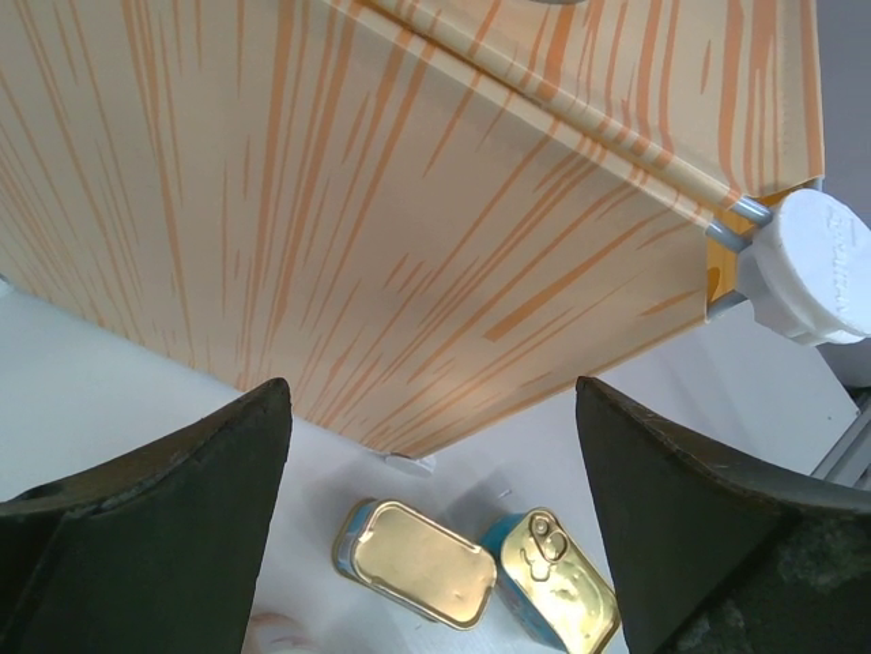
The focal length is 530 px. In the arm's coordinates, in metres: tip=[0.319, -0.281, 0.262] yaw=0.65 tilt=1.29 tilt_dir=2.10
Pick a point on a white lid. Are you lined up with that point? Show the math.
White lid: pixel (806, 266)
Spot straight below the gripper: (303, 485)
Gap right in the picture ≈ 0.055 m
Gap up in the picture ≈ 0.012 m
Picture right, in the arm's axes = (cos(yaw), sin(yaw)) = (cos(0.65), sin(0.65)) = (0.796, 0.605)
Picture up, in the arm's axes = (-sin(yaw), cos(yaw)) = (-0.605, 0.796)
Move = gap right × picture right + gap up × picture up = 0.055 × (0.796, 0.605) + 0.012 × (-0.605, 0.796) = (0.037, 0.043) m
New position = tip + move = (0.319, -0.281) + (0.037, 0.043) = (0.356, -0.238) m
Distance to move = √(0.037² + 0.043²) = 0.057 m
Lined up (within 0.02 m)? 0.057 ≥ 0.02, so no
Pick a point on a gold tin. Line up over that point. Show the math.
Gold tin: pixel (388, 548)
Spot straight below the gripper: (303, 485)
Gap right in the picture ≈ 0.048 m
Gap up in the picture ≈ -0.041 m
Picture right, in the arm's axes = (cos(yaw), sin(yaw)) = (cos(0.65), sin(0.65)) = (0.796, 0.605)
Picture up, in the arm's axes = (-sin(yaw), cos(yaw)) = (-0.605, 0.796)
Move = gap right × picture right + gap up × picture up = 0.048 × (0.796, 0.605) + (-0.041) × (-0.605, 0.796) = (0.063, -0.004) m
New position = tip + move = (0.319, -0.281) + (0.063, -0.004) = (0.382, -0.285) m
Distance to move = √(0.063² + (-0.004)²) = 0.063 m
Lined up to begin with (within 0.02 m)? 0.063 ≥ 0.02, so no
